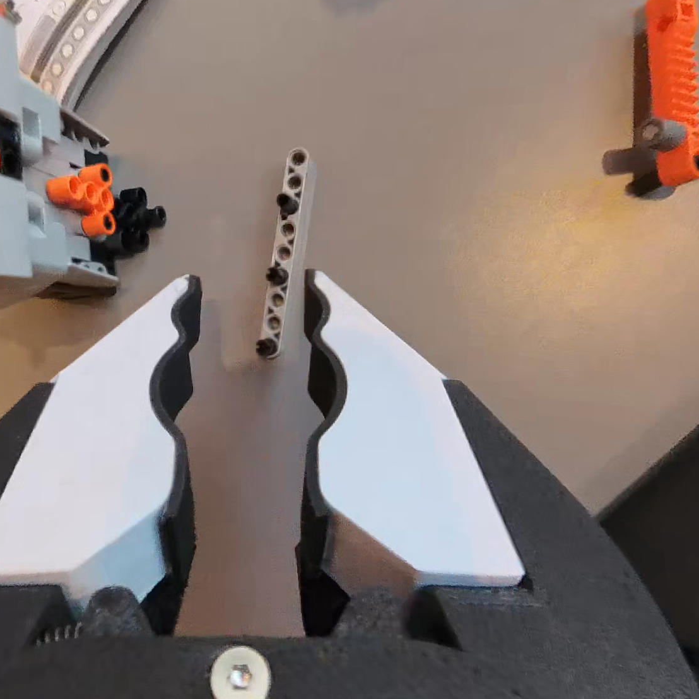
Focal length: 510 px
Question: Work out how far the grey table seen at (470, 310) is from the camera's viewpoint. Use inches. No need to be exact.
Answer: 7 in

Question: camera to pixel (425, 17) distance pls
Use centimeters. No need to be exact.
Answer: 17 cm

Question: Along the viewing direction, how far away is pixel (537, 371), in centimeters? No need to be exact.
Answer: 17 cm

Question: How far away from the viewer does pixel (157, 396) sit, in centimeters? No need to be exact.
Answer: 9 cm

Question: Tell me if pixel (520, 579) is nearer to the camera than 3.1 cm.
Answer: no

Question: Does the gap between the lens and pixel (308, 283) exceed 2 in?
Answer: yes

